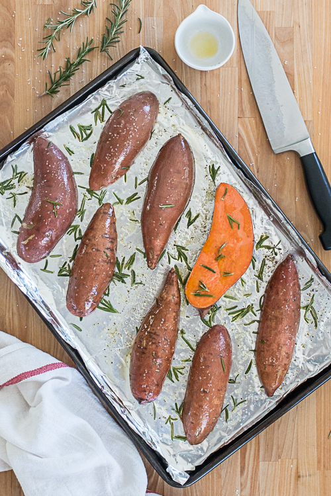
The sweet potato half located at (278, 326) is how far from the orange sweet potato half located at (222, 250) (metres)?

0.119 m.

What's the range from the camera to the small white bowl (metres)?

0.741 m.

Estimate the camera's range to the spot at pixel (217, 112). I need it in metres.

0.763 m.

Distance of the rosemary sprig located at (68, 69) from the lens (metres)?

0.745 m.

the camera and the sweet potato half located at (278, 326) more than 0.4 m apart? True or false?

True.

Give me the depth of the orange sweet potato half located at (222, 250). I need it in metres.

0.705 m.

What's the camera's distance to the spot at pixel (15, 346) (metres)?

0.744 m.

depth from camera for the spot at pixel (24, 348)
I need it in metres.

0.745 m.

